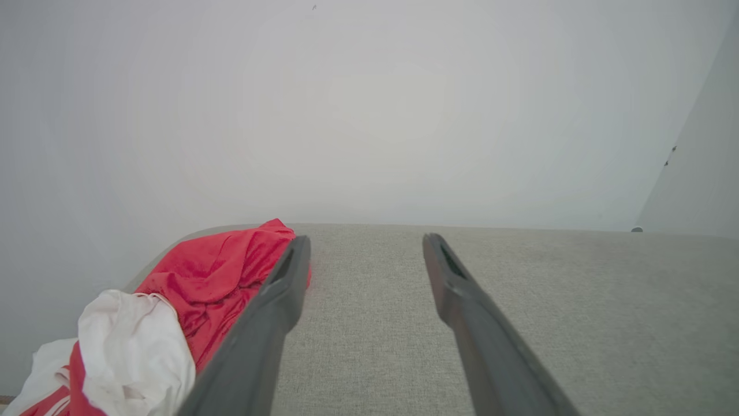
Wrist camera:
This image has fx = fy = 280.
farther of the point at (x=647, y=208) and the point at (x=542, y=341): The point at (x=647, y=208)
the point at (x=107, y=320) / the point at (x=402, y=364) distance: 9.5 inches
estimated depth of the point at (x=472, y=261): 14.4 inches
